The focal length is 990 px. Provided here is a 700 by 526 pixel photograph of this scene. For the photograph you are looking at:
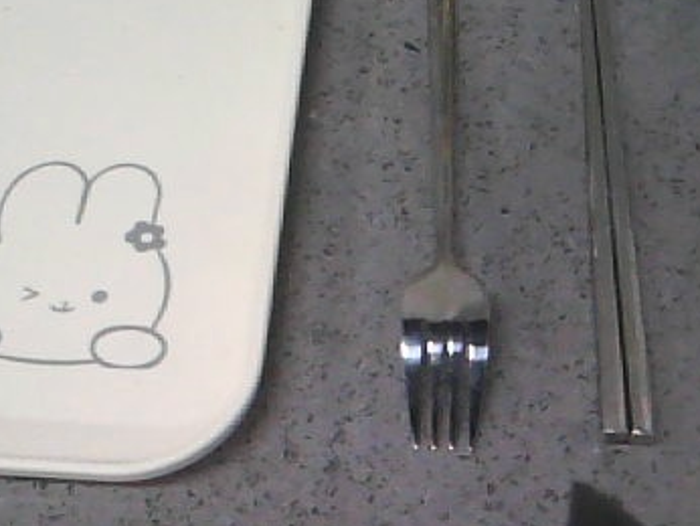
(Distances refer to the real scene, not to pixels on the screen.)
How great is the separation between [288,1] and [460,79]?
6.8 cm

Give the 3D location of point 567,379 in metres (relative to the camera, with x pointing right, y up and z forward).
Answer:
(0.059, -0.032, 0.270)

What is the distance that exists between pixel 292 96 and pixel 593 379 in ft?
0.416

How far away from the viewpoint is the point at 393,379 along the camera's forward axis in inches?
10.68

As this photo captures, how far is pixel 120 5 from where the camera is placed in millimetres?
352

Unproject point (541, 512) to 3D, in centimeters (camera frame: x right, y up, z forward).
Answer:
(4.8, -6.3, 24.9)

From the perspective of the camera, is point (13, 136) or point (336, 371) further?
point (13, 136)

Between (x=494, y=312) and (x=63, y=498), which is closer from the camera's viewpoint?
(x=63, y=498)

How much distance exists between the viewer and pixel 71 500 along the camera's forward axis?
0.830 ft

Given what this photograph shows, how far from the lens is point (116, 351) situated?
0.902 ft

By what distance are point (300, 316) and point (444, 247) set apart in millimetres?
47

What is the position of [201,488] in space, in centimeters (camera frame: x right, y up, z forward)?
(-3.8, -5.8, 25.4)

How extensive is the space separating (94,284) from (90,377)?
0.099 feet

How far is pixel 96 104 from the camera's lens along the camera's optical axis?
0.327m

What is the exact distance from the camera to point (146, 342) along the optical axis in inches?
10.88

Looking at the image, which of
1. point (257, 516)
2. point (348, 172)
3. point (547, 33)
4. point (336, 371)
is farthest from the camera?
point (547, 33)

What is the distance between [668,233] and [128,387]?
0.162m

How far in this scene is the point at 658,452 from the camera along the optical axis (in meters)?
0.258

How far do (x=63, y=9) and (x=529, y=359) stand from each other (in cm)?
20.2

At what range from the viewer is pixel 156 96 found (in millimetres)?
328

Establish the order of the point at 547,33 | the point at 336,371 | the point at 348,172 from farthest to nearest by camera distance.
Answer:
1. the point at 547,33
2. the point at 348,172
3. the point at 336,371

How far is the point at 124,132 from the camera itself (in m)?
0.320

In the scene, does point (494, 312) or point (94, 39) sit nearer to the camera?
point (494, 312)
